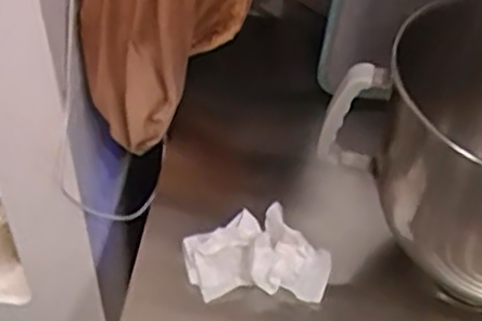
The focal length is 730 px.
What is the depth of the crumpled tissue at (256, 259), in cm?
65.6
